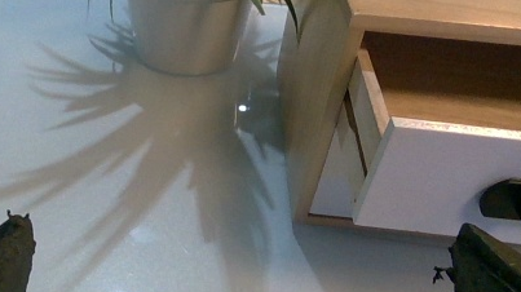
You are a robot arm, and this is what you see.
**Question:** The drawer at (x=491, y=107) — how far ahead of the fingertips along the approach axis?
**Answer:** 27.5 centimetres

**Question:** Sideways move to line up with the drawer at (x=491, y=107), please.
**Answer:** 22.7 centimetres right

